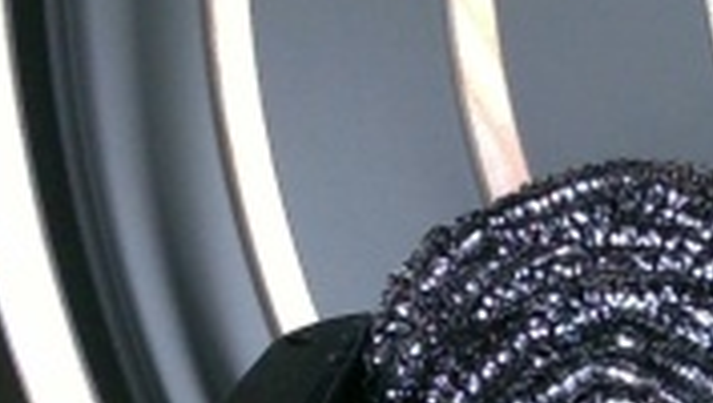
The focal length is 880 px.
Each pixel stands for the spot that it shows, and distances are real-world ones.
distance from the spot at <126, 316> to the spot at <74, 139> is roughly 31 mm
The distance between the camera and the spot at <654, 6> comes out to 133 mm.
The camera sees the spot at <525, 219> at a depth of 74 mm.
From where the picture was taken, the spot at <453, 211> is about 141 mm away.
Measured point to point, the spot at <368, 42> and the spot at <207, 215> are 39 mm apart.
